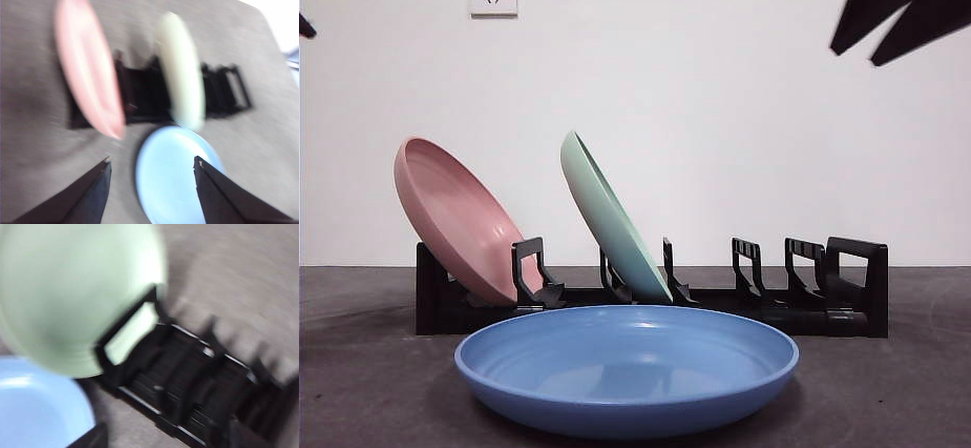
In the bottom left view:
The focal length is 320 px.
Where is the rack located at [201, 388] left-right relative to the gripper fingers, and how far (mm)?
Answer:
37 mm to the right, more or less.
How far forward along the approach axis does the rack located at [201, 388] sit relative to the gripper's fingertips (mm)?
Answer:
Still 213 mm.
